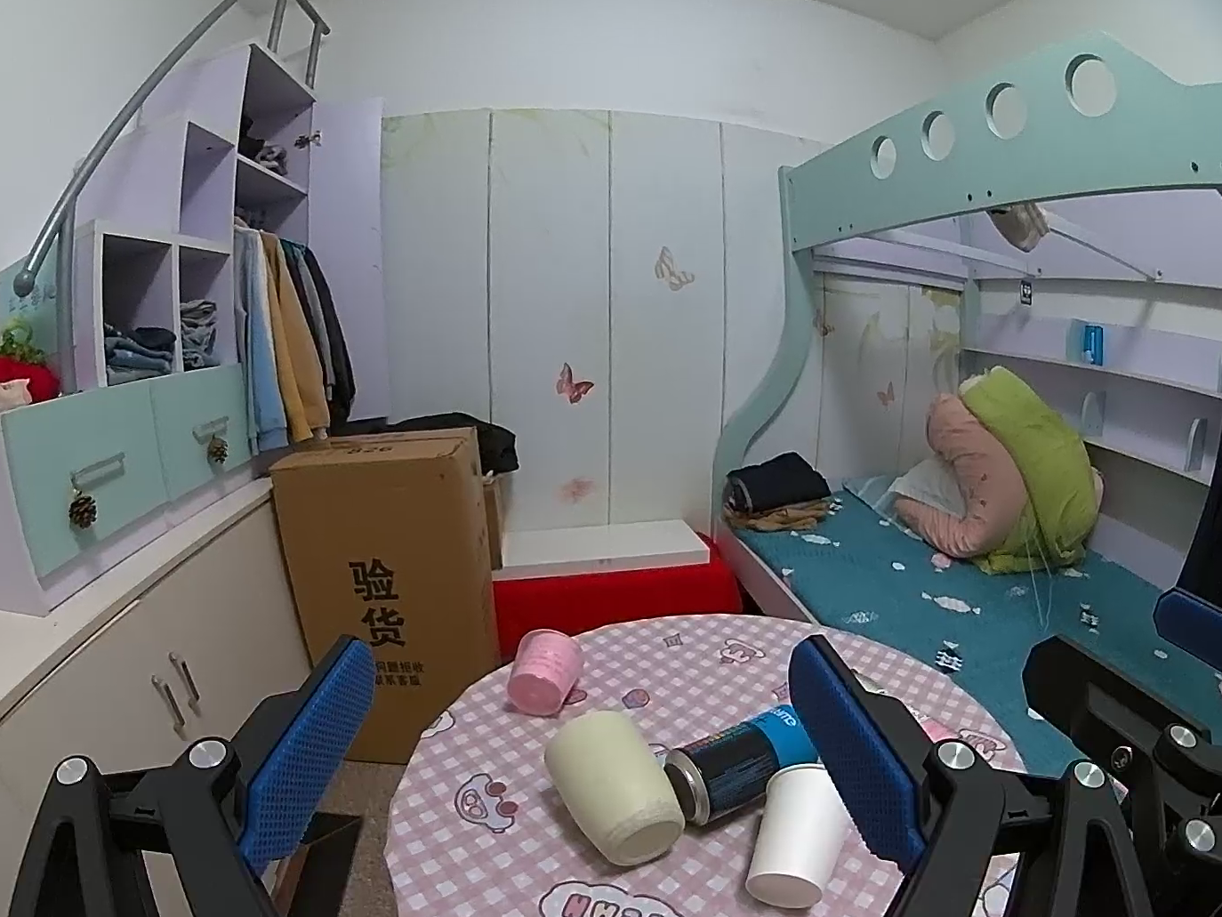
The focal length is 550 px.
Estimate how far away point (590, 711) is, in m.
0.492
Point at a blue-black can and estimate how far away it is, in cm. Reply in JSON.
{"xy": [721, 772], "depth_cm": 33.1}
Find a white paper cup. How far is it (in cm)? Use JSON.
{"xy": [805, 824], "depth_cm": 27.2}
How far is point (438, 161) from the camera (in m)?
1.491
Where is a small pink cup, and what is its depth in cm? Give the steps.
Position in the image: (548, 663)
Edge pixels: (513, 663), (575, 682)
Apparent size = sqrt((575 - 513)**2 + (682 - 663)**2) = 65 px
True size ~ 6.1 cm
Depth = focal length * true size / apparent size = 550 * 6.1 / 65 = 51.6 cm
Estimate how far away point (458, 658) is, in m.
1.177
